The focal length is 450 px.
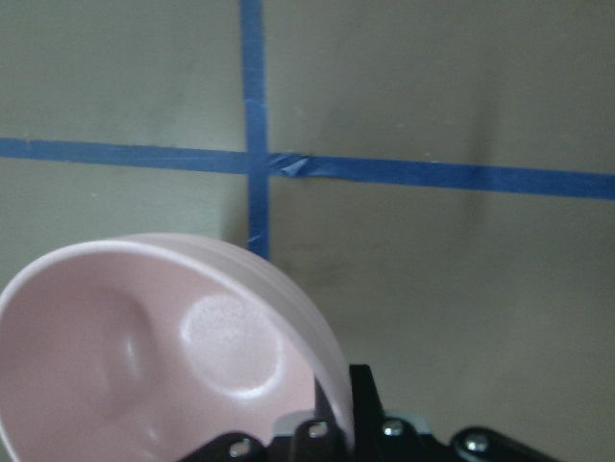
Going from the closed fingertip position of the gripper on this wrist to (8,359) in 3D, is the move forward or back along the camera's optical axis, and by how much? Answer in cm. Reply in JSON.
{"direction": "back", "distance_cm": 2.0}

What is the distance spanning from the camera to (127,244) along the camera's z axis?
14.2 cm

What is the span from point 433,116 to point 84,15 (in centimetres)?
15.7

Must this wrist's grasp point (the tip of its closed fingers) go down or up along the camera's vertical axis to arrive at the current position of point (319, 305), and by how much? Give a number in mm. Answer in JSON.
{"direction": "up", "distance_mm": 24}

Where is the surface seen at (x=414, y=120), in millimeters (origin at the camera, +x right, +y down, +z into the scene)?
(42, -44, 177)

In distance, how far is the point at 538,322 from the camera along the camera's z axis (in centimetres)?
18.8

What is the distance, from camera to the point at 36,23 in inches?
7.89

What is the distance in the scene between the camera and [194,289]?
0.18m

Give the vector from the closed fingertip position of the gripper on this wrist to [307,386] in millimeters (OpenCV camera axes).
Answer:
(-13, 3, 15)

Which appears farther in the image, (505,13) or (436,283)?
(436,283)

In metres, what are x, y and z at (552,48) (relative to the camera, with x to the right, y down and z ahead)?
(0.087, -0.066, 0.160)

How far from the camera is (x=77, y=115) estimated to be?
209 mm

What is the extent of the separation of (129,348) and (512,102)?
178 millimetres

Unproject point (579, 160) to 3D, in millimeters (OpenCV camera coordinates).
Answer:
(102, -27, 168)

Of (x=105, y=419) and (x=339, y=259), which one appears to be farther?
(x=339, y=259)

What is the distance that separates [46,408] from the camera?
0.15 metres

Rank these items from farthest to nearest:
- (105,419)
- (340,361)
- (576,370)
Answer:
1. (576,370)
2. (105,419)
3. (340,361)

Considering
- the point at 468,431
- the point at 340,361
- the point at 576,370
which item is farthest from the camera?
the point at 576,370

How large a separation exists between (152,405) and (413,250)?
0.13 meters

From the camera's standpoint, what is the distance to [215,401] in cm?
19.0

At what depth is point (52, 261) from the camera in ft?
0.49

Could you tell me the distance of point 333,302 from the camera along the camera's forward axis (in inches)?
8.15

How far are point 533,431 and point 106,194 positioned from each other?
0.23 metres

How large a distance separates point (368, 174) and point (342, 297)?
0.06m

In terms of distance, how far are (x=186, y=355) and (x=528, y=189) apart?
0.16 meters

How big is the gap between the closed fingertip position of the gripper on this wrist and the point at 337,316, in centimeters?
5.1

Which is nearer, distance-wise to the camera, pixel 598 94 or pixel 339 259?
pixel 598 94
